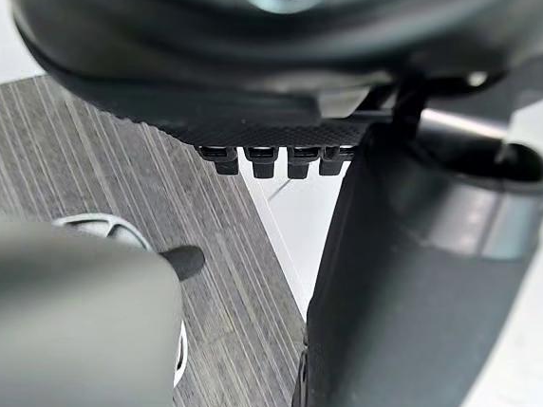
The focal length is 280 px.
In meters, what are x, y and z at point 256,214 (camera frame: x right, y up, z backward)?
(-0.036, -0.027, -0.675)

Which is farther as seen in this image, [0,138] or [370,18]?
[0,138]

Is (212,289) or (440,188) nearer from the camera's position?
(440,188)

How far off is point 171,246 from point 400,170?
0.616m

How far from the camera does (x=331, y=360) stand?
0.064 meters

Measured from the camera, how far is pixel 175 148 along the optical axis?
25.55 inches

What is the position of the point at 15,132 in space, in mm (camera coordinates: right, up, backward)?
(-501, 139, -569)

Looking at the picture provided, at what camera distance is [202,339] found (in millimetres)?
592

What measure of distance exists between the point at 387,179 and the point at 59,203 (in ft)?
2.220

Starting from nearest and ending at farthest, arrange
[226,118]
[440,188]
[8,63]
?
1. [440,188]
2. [226,118]
3. [8,63]

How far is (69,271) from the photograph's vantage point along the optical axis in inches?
5.50

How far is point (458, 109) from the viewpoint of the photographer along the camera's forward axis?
0.046m

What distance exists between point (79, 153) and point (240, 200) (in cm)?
34.1

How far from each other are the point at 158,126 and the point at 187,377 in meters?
0.644

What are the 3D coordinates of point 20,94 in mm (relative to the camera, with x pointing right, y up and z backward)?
(-503, 218, -585)

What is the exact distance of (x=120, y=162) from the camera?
61.0cm

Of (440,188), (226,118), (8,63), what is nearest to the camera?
(440,188)

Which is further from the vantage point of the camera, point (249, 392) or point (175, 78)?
point (249, 392)

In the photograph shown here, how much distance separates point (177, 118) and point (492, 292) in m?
0.070

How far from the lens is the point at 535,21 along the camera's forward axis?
0.144 feet

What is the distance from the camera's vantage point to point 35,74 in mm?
597

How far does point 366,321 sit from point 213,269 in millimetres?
602

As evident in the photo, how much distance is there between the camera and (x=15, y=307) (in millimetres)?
114
